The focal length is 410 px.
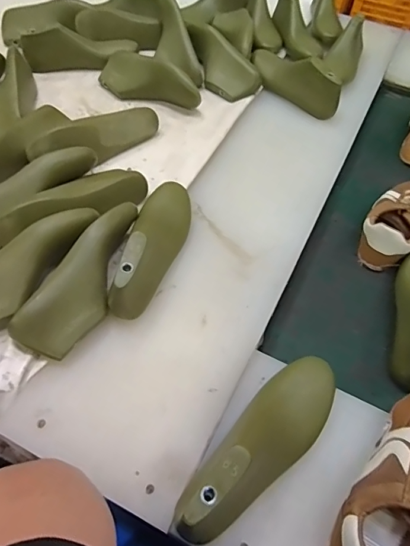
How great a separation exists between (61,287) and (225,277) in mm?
242

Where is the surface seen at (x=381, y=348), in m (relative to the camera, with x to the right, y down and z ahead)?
(0.270, 0.116, 0.633)

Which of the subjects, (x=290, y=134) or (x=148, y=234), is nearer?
(x=148, y=234)

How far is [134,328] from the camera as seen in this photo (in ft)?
1.90

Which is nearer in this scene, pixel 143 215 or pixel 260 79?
pixel 143 215

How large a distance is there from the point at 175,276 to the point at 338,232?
0.33 m

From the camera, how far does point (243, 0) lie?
3.686 ft

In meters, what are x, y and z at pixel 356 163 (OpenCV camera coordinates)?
(0.321, -0.232, 0.874)

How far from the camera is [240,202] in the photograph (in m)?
0.74

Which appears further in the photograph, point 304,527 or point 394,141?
point 394,141

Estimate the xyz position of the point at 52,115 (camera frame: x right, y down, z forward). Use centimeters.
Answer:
(-29.0, -30.0, 78.6)

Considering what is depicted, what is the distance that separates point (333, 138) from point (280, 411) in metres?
0.61

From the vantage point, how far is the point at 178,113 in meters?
0.88

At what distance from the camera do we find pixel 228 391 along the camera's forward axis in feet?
1.76

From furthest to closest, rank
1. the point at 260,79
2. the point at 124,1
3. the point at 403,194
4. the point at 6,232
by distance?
the point at 124,1 → the point at 260,79 → the point at 403,194 → the point at 6,232

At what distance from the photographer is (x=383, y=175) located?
0.86m

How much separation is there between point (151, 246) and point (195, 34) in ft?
1.99

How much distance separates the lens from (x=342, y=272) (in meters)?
0.72

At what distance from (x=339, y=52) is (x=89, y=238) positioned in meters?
0.78

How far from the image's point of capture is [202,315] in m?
0.60

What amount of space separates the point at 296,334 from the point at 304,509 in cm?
24.9

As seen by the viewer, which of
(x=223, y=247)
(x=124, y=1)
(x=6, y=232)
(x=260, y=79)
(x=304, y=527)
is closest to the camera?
(x=304, y=527)

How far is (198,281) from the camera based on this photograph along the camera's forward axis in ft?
2.09
